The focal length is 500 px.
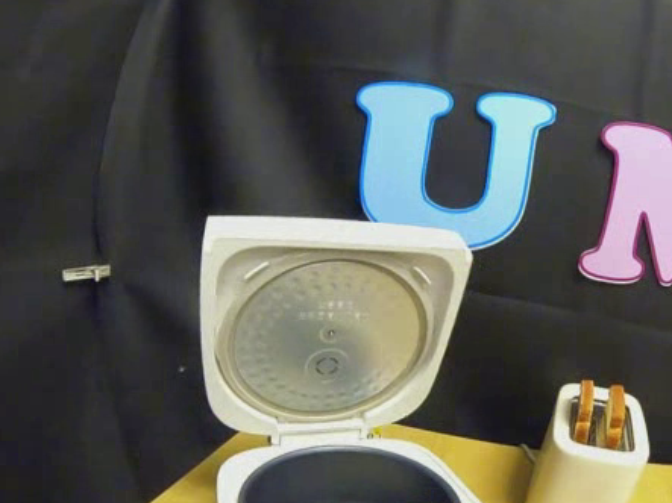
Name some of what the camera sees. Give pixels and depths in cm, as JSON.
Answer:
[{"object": "rice cooker", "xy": [325, 496], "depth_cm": 45.5}]

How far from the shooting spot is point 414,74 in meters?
0.776

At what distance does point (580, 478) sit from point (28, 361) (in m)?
0.912

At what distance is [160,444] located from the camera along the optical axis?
923mm

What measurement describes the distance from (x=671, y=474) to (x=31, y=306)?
1.171 metres

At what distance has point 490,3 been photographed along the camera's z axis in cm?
72.2

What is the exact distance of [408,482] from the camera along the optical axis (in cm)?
43.4

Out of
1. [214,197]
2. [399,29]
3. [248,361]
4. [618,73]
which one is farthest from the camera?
[214,197]

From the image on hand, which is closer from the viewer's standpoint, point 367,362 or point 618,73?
point 367,362

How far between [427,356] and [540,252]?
36.7 centimetres

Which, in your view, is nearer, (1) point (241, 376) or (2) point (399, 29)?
(1) point (241, 376)

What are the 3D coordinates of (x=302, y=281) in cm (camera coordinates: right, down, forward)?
(-3.0, 2.9, 42.7)

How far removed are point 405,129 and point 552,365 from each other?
0.524m

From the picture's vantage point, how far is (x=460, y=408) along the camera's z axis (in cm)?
80.0

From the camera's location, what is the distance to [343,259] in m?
0.426

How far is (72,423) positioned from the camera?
828 mm

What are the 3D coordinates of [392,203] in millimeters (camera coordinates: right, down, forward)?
(92, -92, 809)

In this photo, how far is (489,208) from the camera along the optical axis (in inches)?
29.90
